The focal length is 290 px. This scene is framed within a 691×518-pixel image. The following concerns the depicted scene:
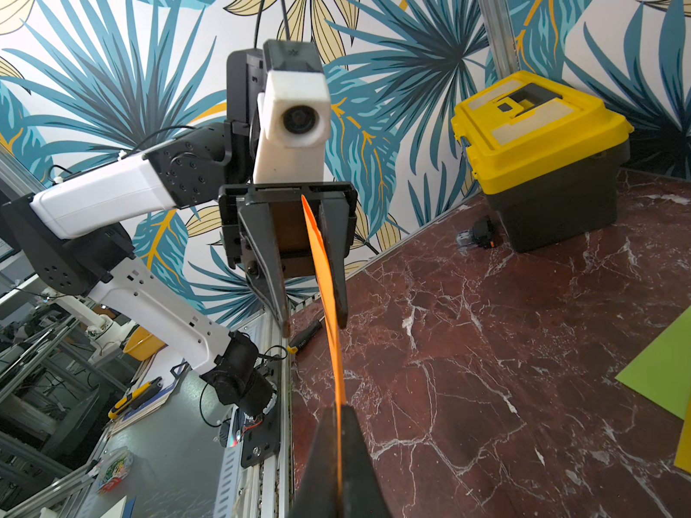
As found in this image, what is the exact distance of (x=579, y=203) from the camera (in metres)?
0.438

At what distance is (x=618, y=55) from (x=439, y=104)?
306mm

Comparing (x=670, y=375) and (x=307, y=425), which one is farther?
(x=307, y=425)

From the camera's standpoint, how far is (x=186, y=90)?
58.0 cm

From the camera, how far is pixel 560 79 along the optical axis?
1.894ft

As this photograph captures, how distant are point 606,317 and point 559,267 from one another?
0.329ft

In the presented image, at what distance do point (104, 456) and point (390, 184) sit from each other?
907 millimetres

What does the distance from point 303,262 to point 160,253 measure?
645 millimetres

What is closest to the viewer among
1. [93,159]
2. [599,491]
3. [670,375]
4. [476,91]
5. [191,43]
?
[599,491]

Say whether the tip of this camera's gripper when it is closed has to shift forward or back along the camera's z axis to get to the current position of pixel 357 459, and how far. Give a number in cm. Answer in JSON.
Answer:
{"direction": "back", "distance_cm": 2.5}

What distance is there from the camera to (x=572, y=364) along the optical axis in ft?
1.156

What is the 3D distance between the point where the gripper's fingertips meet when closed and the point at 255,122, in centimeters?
22.8

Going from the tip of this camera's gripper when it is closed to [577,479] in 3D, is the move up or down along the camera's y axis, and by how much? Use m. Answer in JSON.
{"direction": "down", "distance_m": 0.143}

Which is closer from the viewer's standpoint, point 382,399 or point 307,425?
point 382,399

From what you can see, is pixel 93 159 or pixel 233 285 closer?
pixel 93 159

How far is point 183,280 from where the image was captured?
0.755 meters

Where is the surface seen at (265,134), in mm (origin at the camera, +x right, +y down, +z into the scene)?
(-51, -73, 181)

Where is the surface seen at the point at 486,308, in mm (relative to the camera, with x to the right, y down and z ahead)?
(220, 72, 465)

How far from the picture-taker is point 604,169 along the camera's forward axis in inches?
15.69

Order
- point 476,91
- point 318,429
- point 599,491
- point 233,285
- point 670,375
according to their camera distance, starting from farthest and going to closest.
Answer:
1. point 233,285
2. point 476,91
3. point 670,375
4. point 599,491
5. point 318,429

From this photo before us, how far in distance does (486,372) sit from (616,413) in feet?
0.408

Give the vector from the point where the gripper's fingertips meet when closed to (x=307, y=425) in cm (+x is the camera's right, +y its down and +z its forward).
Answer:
(-6.0, 20.3, 38.0)

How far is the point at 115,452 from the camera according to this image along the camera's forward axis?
657 millimetres

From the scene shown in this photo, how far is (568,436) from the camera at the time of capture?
30.8cm

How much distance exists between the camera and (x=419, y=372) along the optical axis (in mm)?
443

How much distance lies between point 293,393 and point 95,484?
490 mm

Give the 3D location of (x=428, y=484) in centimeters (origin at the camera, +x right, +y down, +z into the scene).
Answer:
(9.4, 23.9, 33.7)
